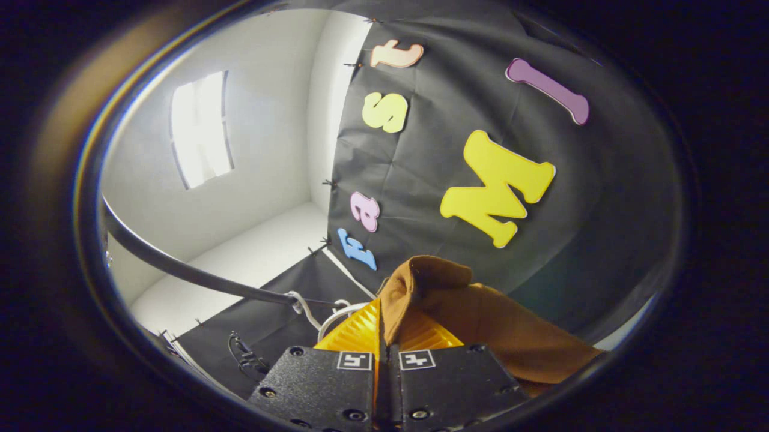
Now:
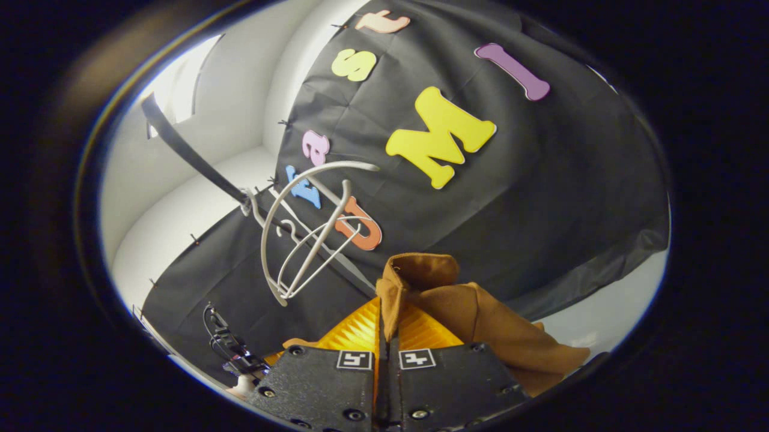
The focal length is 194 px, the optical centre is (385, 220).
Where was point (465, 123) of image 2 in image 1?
[522, 170]
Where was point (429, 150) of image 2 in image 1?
[488, 207]
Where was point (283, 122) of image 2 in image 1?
[328, 182]
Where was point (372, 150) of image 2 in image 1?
[426, 212]
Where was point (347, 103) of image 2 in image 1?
[390, 160]
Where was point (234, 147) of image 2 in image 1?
[282, 203]
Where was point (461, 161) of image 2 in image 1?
[523, 214]
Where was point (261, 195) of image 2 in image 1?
[315, 255]
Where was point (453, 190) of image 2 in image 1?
[517, 247]
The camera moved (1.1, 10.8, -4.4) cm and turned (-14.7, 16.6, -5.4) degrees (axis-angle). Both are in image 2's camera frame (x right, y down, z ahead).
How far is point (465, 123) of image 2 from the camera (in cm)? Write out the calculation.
In image 1: (522, 170)
Lens distortion: too large to triangulate
Depth by eye: about 50.6 cm
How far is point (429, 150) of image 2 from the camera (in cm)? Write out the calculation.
In image 1: (488, 207)
Lens distortion: too large to triangulate
Depth by eye: about 62.1 cm
